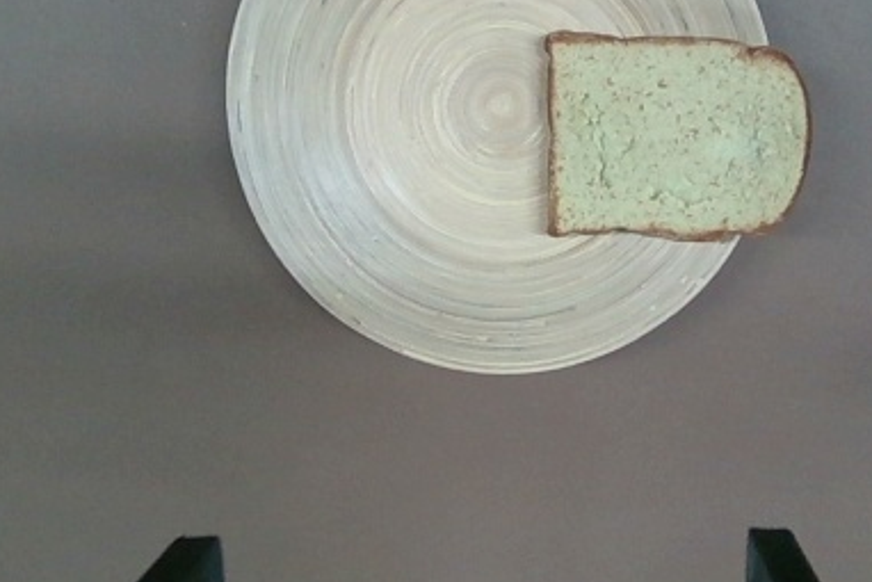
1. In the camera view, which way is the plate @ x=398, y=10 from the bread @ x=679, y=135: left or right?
left
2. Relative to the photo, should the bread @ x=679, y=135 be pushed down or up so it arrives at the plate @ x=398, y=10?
up
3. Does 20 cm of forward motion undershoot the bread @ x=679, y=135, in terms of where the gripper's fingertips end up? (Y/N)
Y
